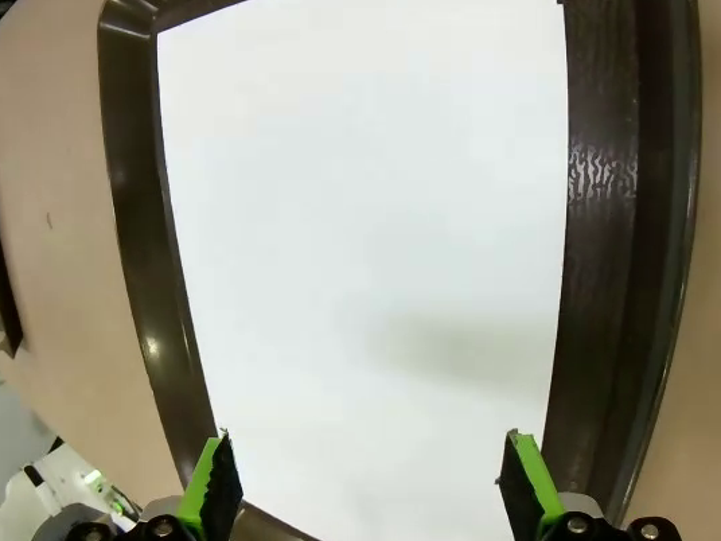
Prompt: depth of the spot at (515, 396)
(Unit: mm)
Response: 185 mm

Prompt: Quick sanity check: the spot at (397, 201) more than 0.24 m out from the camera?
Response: no

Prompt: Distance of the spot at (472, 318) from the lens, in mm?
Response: 187 mm

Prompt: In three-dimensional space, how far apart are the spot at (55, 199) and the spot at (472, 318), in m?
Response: 0.388 m

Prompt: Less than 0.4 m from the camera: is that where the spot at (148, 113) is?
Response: yes

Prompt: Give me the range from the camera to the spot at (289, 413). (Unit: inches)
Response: 10.6 in

